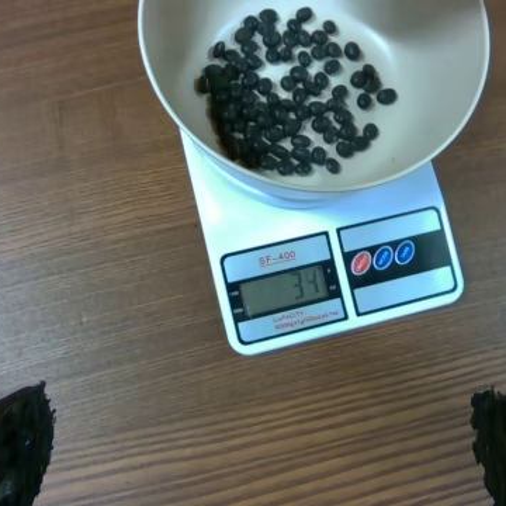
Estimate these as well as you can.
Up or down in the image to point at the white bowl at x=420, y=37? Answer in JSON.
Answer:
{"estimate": "up"}
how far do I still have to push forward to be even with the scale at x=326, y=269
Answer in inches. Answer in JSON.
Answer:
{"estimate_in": 7}
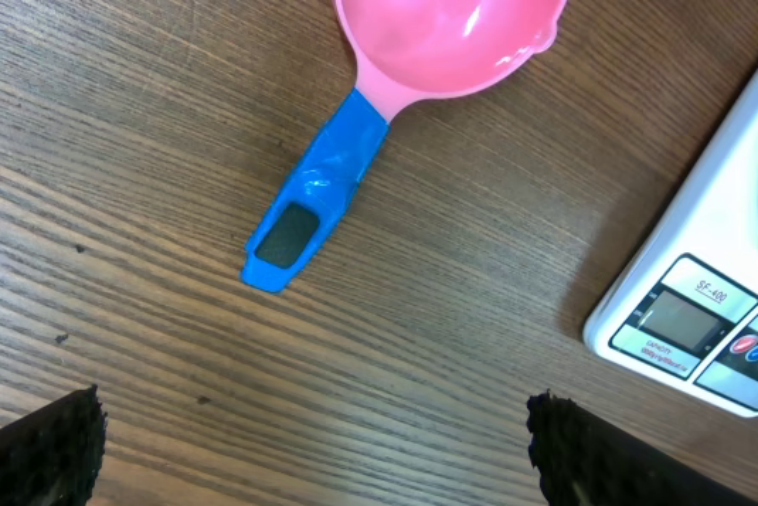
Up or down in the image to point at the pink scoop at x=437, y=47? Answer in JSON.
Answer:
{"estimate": "up"}
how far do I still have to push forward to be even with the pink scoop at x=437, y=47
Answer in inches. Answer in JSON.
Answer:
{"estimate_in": 4}
